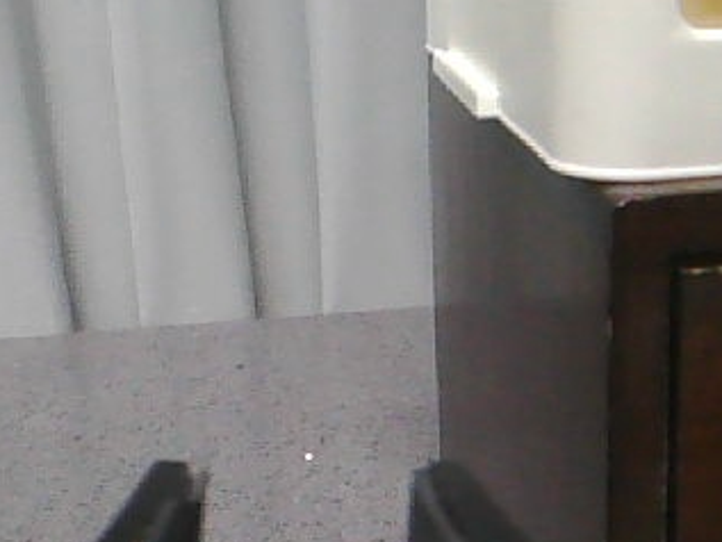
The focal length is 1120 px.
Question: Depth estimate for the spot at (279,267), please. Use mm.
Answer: 761 mm

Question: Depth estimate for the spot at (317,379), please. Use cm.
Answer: 66.6 cm

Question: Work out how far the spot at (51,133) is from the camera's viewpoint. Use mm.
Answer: 722 mm

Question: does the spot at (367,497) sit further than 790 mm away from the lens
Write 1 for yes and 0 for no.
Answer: 0

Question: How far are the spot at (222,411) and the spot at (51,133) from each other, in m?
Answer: 0.228 m

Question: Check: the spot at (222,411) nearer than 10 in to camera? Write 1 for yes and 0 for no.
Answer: 0

